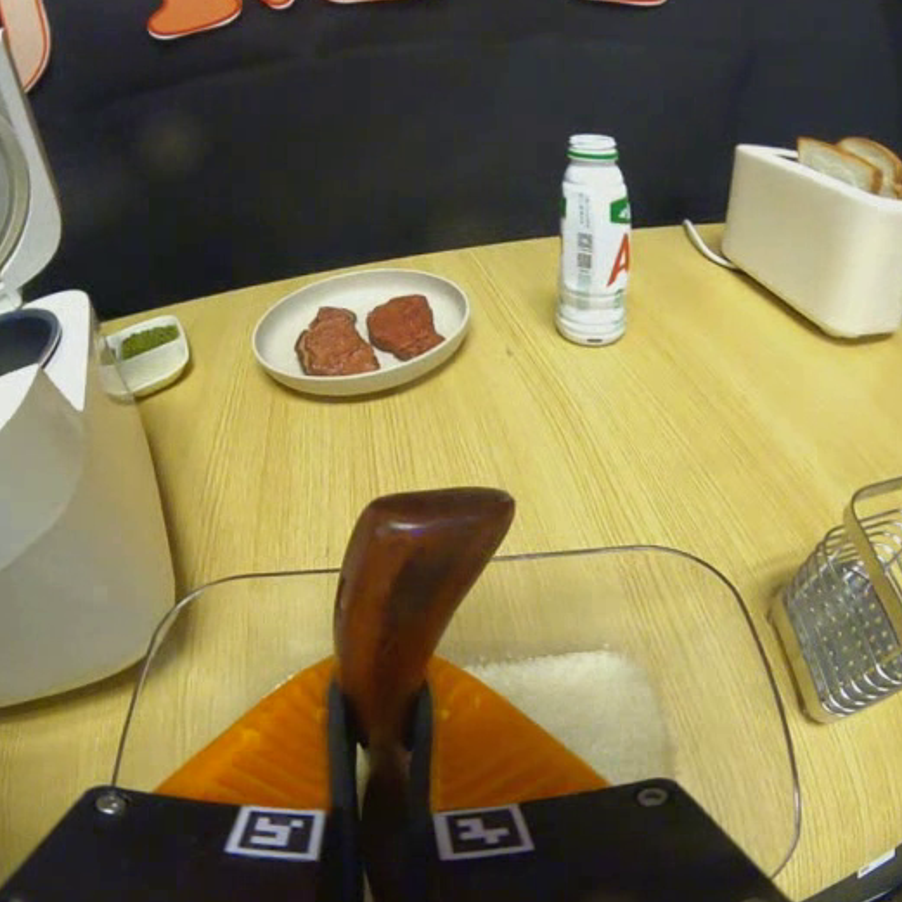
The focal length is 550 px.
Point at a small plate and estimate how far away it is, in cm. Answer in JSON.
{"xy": [359, 289], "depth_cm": 58.2}
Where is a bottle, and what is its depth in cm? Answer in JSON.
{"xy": [598, 208], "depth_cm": 36.9}
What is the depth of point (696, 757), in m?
0.17
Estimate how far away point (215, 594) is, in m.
0.31
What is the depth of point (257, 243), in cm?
72.0
